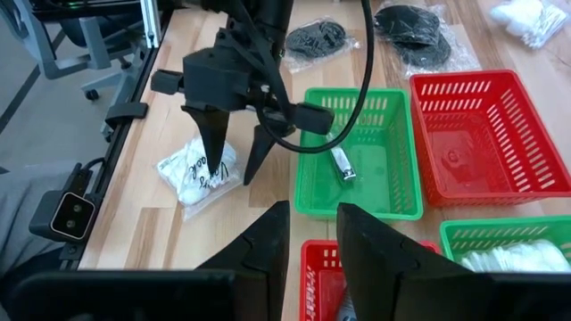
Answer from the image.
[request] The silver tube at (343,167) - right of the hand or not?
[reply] yes
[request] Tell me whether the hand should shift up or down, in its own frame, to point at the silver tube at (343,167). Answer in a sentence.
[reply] Move the gripper down.
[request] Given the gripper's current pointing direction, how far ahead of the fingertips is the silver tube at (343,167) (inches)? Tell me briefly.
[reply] Approximately 8.3 inches.
